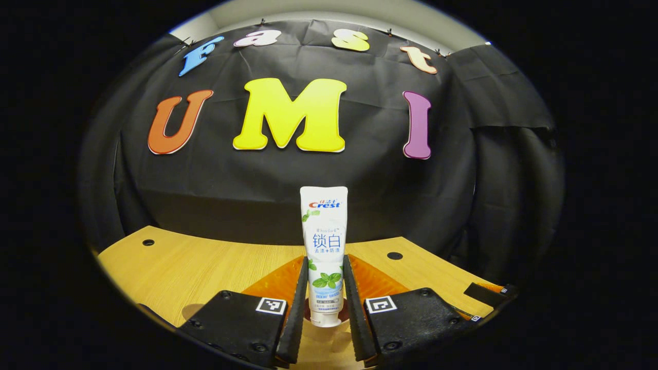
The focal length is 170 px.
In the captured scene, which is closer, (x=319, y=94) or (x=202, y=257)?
(x=202, y=257)

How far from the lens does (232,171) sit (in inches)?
16.37

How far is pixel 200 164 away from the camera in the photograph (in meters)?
0.386

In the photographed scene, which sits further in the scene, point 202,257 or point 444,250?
point 444,250

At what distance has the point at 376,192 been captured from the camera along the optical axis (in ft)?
1.686

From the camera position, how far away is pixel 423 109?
0.492m

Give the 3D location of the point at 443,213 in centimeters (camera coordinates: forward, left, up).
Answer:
(53.1, -47.5, -11.3)

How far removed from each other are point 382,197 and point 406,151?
19.9 cm

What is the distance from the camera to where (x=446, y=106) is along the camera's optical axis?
503 mm

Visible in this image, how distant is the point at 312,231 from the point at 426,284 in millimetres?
375

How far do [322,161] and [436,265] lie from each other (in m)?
0.501

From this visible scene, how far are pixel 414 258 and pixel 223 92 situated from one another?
87.7 cm

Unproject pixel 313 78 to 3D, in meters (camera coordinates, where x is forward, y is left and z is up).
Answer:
(0.431, 0.041, 0.415)

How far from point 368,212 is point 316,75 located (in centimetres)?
55.6

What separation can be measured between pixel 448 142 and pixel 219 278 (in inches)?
35.43

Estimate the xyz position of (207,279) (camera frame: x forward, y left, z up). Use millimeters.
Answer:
(241, 265, -232)

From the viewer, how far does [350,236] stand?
0.528 metres

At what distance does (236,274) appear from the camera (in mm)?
296

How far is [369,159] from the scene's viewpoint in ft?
1.627

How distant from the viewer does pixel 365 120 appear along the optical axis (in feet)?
1.583

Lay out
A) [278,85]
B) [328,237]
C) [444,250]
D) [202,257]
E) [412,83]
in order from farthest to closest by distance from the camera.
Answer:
1. [444,250]
2. [412,83]
3. [278,85]
4. [202,257]
5. [328,237]

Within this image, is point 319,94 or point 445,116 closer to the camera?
point 319,94

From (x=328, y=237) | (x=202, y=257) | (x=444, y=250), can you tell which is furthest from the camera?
(x=444, y=250)
